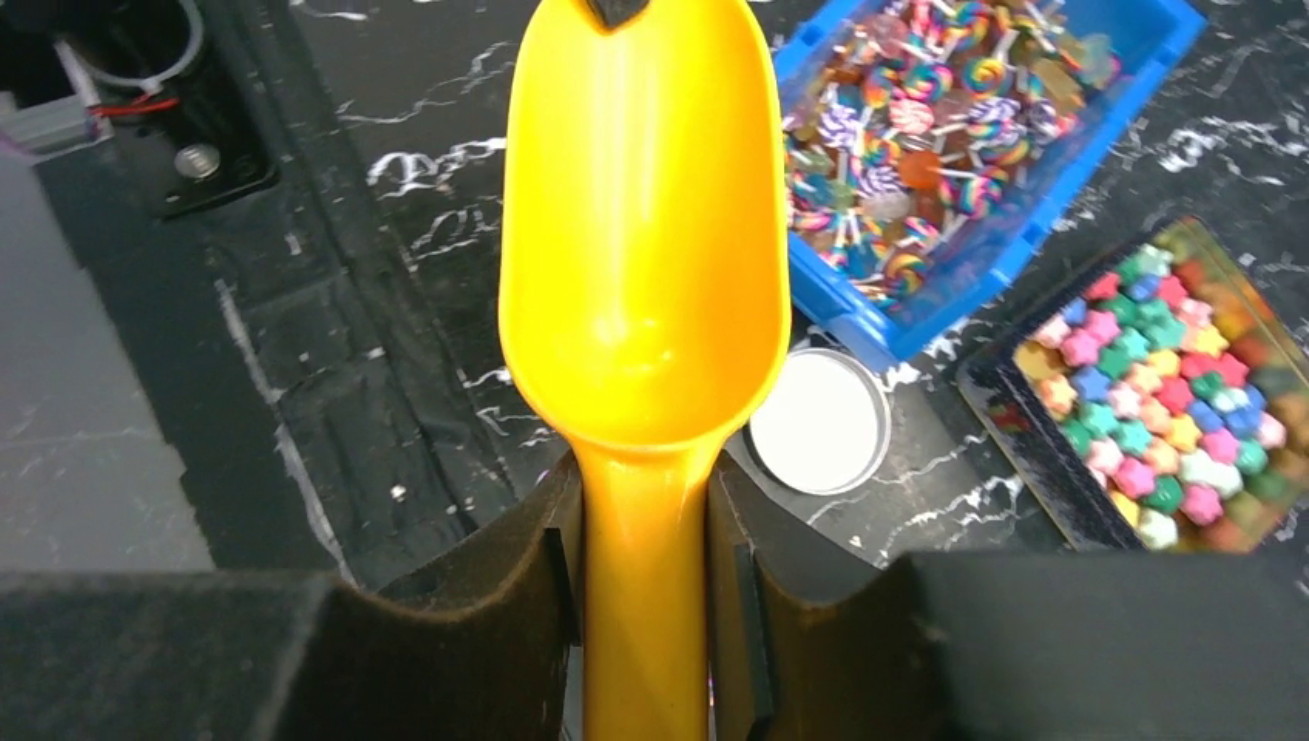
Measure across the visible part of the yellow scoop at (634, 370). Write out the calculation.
True size ≈ 5.0 cm
Opposite edges: (511, 370), (777, 370)
Size in pixels = 777 - 511 = 266 px
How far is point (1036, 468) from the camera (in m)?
0.395
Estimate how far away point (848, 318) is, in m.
0.359
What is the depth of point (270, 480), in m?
0.347
